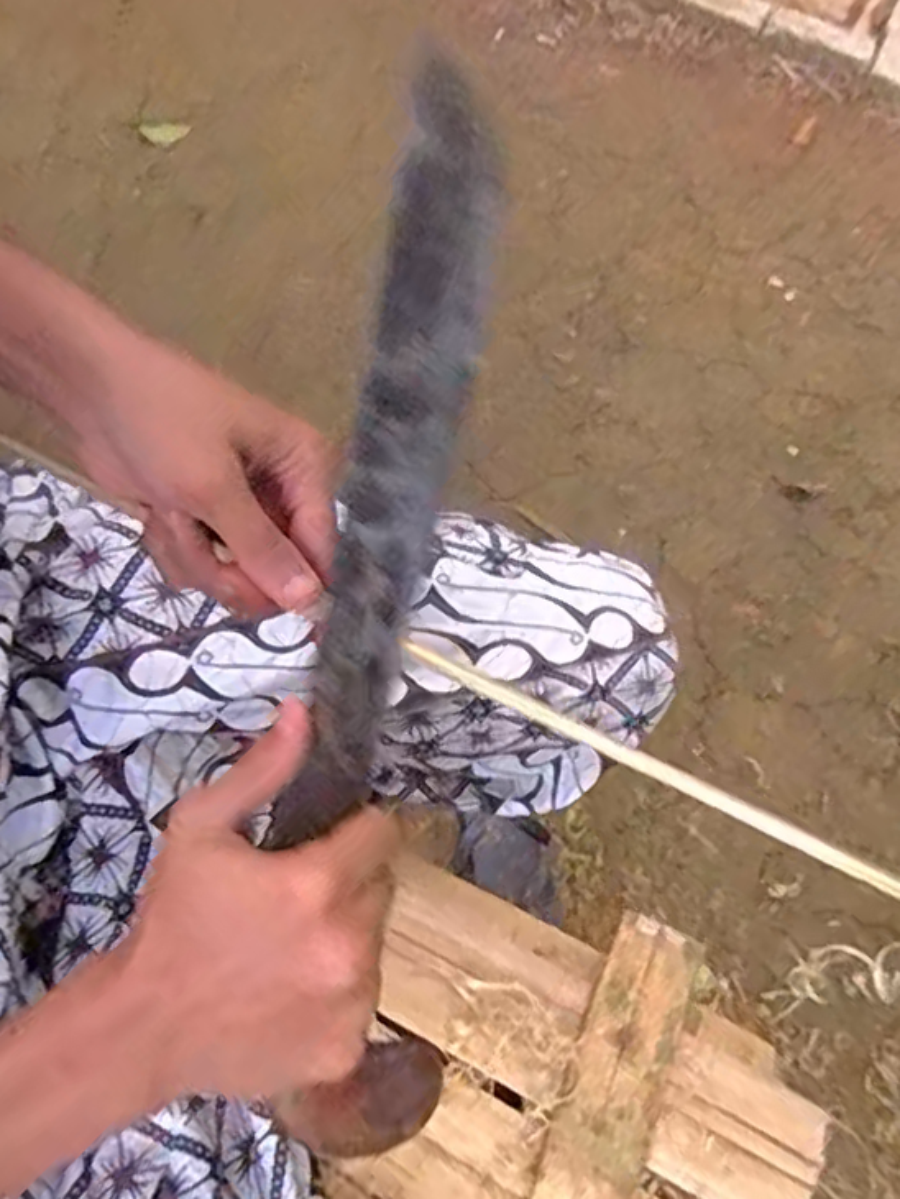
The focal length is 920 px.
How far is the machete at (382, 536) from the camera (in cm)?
31.8
